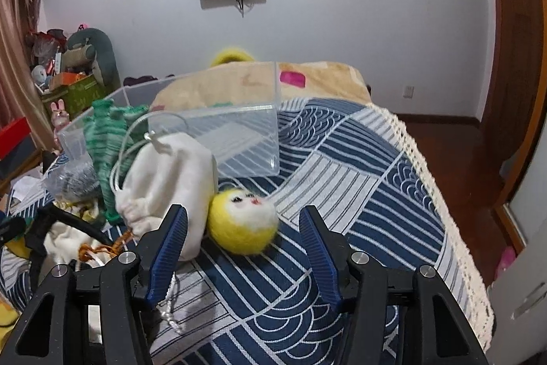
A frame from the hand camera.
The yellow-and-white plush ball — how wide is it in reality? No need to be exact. 5 cm
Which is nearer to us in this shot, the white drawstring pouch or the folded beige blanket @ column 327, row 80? the white drawstring pouch
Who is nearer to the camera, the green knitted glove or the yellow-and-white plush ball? the yellow-and-white plush ball
